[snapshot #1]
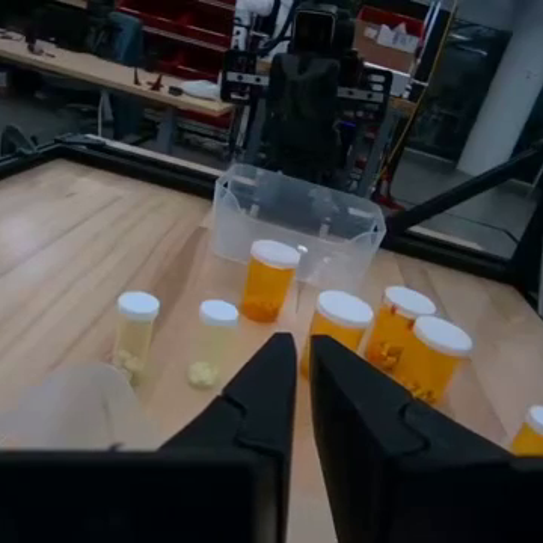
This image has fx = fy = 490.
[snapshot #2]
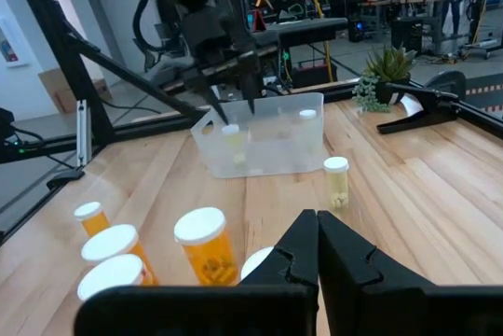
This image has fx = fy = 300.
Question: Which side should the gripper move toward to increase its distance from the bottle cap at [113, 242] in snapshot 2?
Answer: right

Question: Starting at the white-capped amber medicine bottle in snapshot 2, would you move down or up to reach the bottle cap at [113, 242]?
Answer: down

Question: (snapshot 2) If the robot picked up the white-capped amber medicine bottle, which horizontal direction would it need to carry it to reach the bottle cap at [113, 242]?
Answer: left

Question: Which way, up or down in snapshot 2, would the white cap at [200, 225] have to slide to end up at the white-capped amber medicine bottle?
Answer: up

